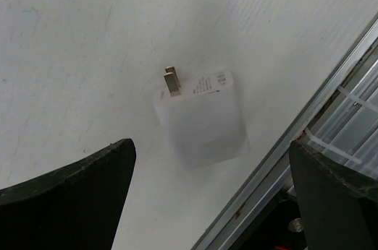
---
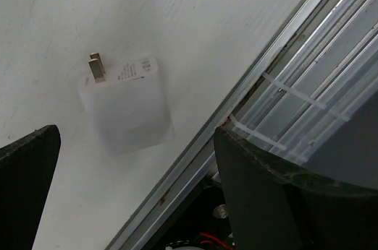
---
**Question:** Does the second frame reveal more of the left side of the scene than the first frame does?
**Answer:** no

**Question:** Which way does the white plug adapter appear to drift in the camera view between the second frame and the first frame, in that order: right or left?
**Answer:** right

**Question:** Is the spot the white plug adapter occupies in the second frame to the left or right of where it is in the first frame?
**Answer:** left

